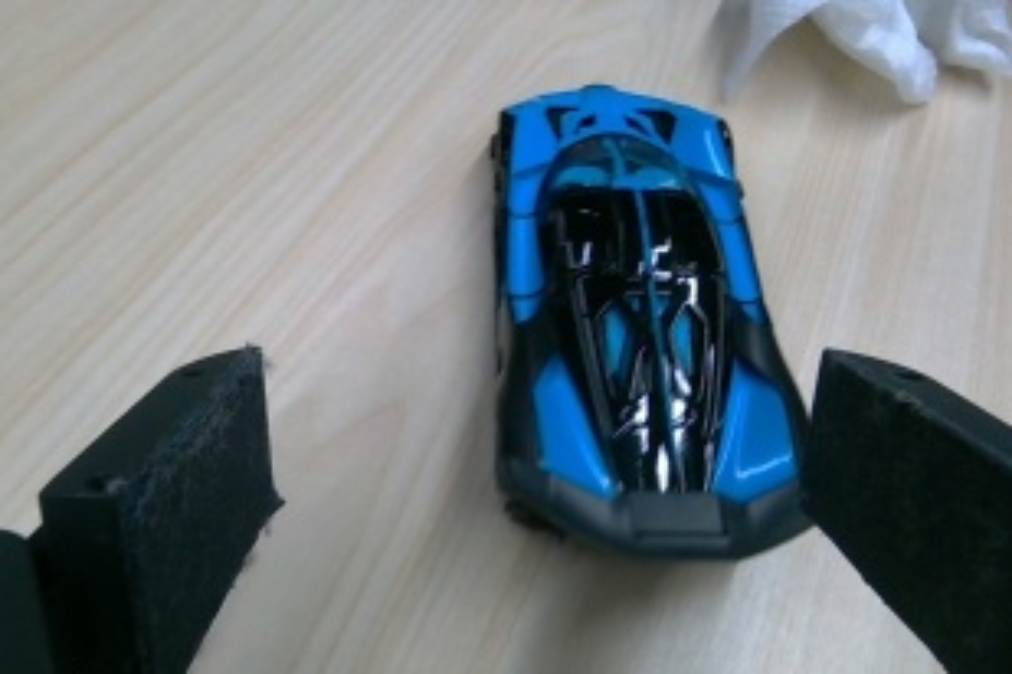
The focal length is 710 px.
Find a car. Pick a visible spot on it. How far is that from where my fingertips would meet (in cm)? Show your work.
Where the fingertips would meet: at (535, 387), depth ≈ 11.4 cm
Car: at (650, 404), depth ≈ 14.6 cm
Forward = object depth - fingertip depth = 14.6 - 11.4 = 3.2 cm
Right of the fingertips ≈ 2.6 cm
Down from the fingertips ≈ 0.6 cm
Straight-line distance = sqrt(forward^2 + right^2 + down^2) = sqrt(3.2^2 + 2.6^2 + 0.6^2) = 4.2 cm
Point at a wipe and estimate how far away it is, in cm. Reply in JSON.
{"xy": [905, 4], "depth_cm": 24.0}
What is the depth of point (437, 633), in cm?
15.1
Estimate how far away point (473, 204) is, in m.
0.22
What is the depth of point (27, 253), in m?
0.20
